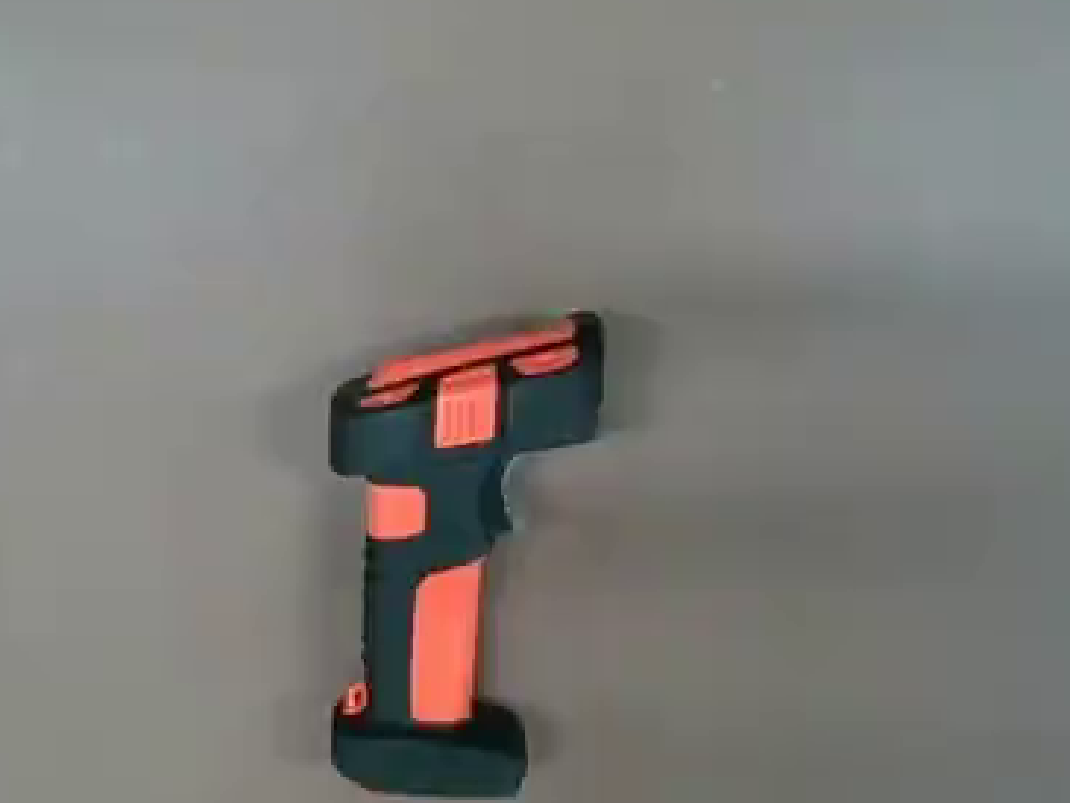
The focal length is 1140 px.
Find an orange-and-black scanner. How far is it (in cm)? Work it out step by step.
Location: (432, 426)
Edges: (467, 347), (467, 795)
Size in pixels = 795 - 347 = 448 px
Actual size ≈ 17.6 cm
Depth = focal length × actual size / size in pixels = 1140 × 17.6 / 448 = 44.8 cm
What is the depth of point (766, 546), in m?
0.46
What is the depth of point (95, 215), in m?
0.44
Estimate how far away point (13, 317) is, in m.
0.45
